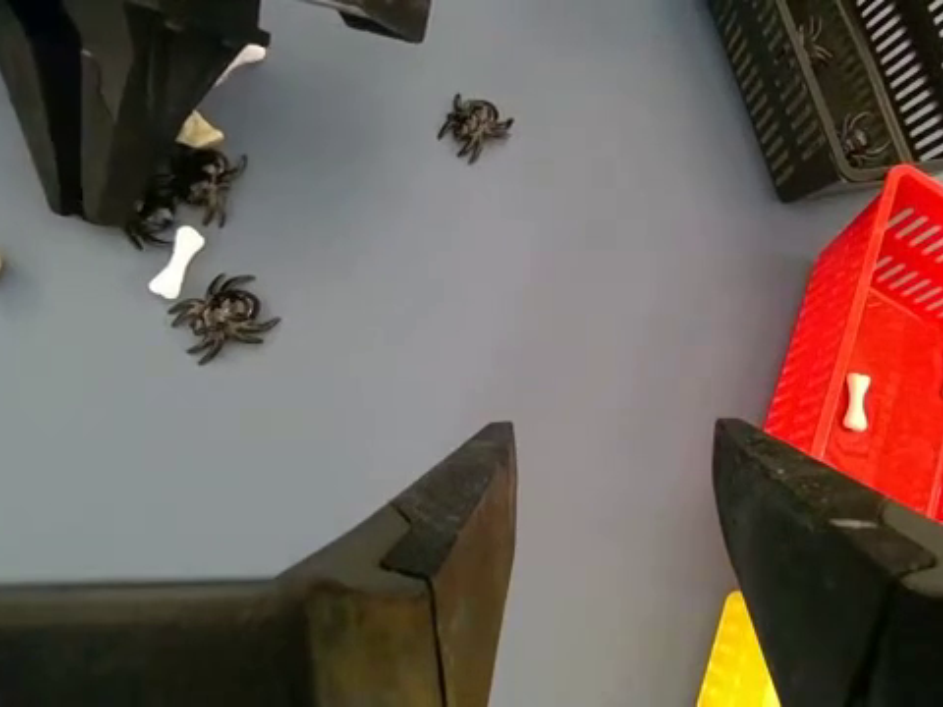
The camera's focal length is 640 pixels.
Q: Which of the two, the black spider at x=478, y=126 or the red basket at x=932, y=281, is farther from the gripper's fingertips right now?
A: red basket
Q: Someone wants to drag the white bone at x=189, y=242 to the black spider. Do they drag it right or left in the picture?
A: right
Q: As seen in this image, should the gripper go down or up to get clear of the white bone?
A: down
